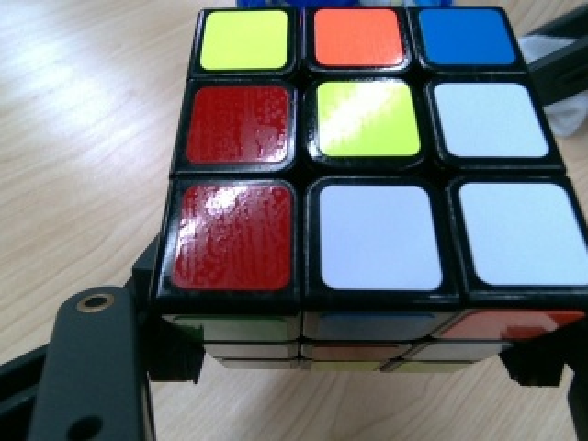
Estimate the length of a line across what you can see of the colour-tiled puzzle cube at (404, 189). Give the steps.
Real size ≈ 6.8 cm
Edges: (169, 191), (569, 188)
Size in the image = √((569 - 169)² + (191 - 188)²) = 400 px
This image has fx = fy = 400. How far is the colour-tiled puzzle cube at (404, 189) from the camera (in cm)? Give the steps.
Depth = focal length · real size / size in the image = 400 · 6.8 / 400 = 6.8 cm
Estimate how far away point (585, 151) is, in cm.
20.0
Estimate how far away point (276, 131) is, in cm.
7.4
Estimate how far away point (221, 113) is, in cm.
7.6
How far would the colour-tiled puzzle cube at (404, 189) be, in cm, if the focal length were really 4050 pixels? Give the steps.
Depth = focal length · real size / size in the image = 4050 · 6.8 / 400 = 68.8 cm
